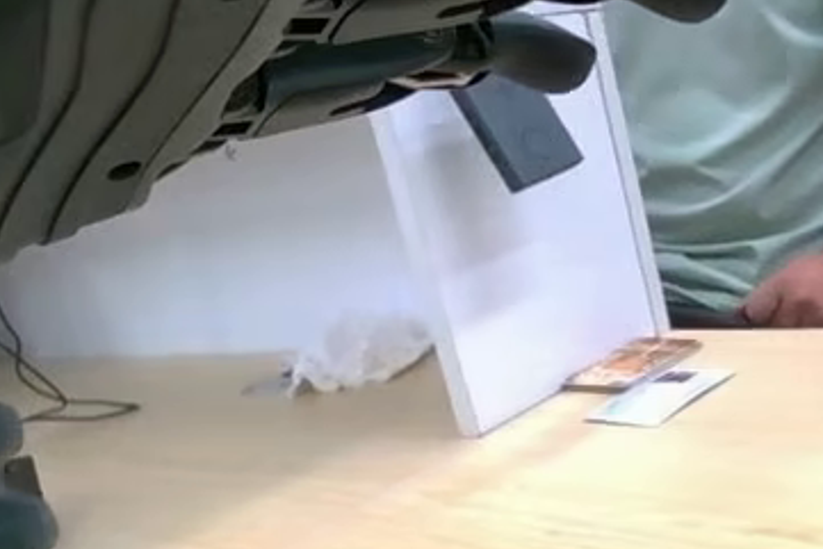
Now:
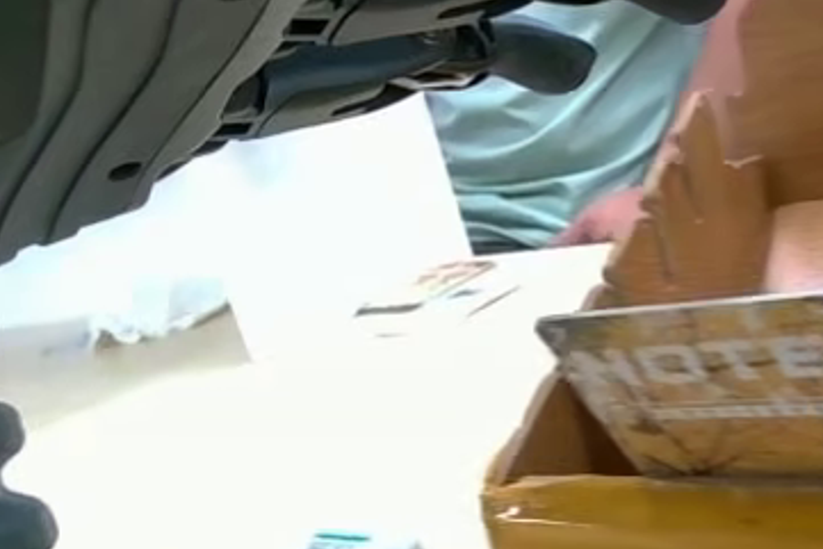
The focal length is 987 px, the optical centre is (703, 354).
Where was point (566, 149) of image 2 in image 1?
[757, 211]
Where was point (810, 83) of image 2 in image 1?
out of view
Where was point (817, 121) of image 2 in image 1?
out of view
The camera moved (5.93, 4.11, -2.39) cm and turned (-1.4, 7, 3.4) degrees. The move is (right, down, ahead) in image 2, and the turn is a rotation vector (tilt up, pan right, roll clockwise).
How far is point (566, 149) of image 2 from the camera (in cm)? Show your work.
Same point in image 1: (757, 211)
Lens distortion: small
Without the rotation = (757, 211) rotated by (1.4, -7, -3.4) degrees = (627, 187)
Parallax in x = 627 − 566 = 61 px
Pixels from centre = 627 − 703 = -76 px
Depth = (focal length × move right − pixels from centre × move ahead) / parallax = (987 × 5.93 − (-76) × (-2.39)) / 61 = (5852.91 − 181.64) / 61 = 5671.27 / 61 = 93.0 cm
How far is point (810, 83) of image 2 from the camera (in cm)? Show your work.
Same point in image 1: out of view, so can't triangulate
Depth ≈ 26.6 cm
